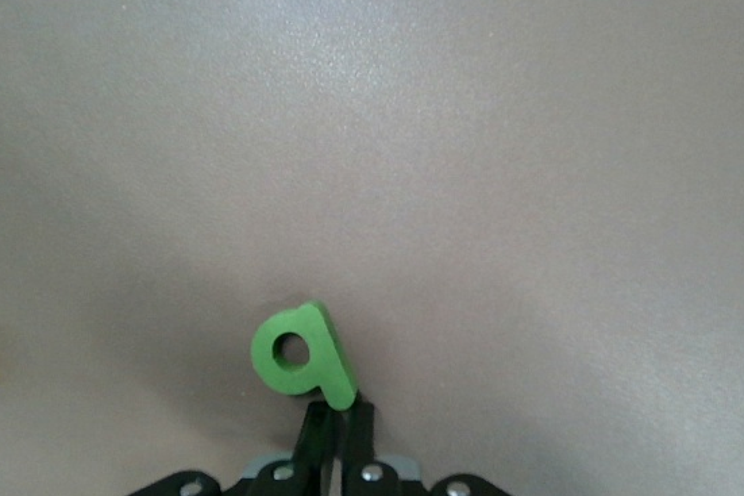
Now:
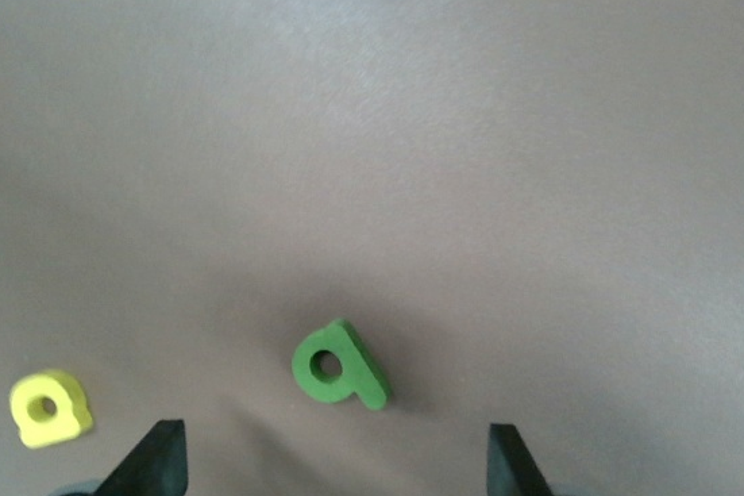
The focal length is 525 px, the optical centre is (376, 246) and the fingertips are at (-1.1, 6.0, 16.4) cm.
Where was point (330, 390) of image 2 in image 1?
[291, 379]
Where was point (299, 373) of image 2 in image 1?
[257, 356]
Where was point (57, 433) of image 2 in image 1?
out of view
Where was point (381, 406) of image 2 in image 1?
[347, 406]
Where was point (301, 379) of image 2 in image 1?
[260, 362]
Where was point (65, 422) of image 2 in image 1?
out of view
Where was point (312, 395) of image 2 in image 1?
[269, 383]
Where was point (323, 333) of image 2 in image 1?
[294, 313]
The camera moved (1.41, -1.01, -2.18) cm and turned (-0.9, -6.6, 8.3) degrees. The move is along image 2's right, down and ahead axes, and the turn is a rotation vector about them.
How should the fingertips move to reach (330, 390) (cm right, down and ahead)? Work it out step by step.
Match in image 1: (291, 379)
Lens distortion: small
Without the rotation = (291, 379) rotated by (0.9, 6.6, -8.3) degrees = (371, 375)
Parallax in x = 371 − 330 = 41 px
Pixels from centre = 371 − 376 = -5 px
Depth = (focal length × move right − pixels from centre × move ahead) ÷ parallax = (525 × 1.41 − (-5) × (-2.18)) ÷ 41 = (740.25 − 10.9) ÷ 41 = 729.35 ÷ 41 = 17.8 cm
Right of the camera = (x − centre x) × depth ÷ focal length = (330 − 376) × 17.8 ÷ 525 = -1.6 cm
Down from the camera = (y − centre y) × depth ÷ focal length = (390 − 246) × 17.8 ÷ 525 = 4.9 cm
Offset = (right, down, depth) − fingertips = (-1.6, 4.9, 17.8) − (-1.1, 6.0, 16.4) = (-0.5, -1.1, 1.4) cm
Between the fingers? no
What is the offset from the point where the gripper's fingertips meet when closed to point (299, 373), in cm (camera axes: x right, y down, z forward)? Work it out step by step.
Match in image 1: (257, 356)
Lens distortion: small
Without the rotation = (257, 356) rotated by (0.9, 6.6, -8.3) degrees = (335, 357)
Parallax in x = 335 − 299 = 36 px
Pixels from centre = 335 − 376 = -41 px
Depth = (focal length × move right − pixels from centre × move ahead) ÷ parallax = (525 × 1.41 − (-41) × (-2.18)) ÷ 36 = (740.25 − 89.38) ÷ 36 = 650.87 ÷ 36 = 18.1 cm
Right of the camera = (x − centre x) × depth ÷ focal length = (299 − 376) × 18.1 ÷ 525 = -2.7 cm
Down from the camera = (y − centre y) × depth ÷ focal length = (373 − 246) × 18.1 ÷ 525 = 4.4 cm
Offset = (right, down, depth) − fingertips = (-2.7, 4.4, 18.1) − (-1.1, 6.0, 16.4) = (-1.6, -1.6, 1.7) cm
Between the fingers? no
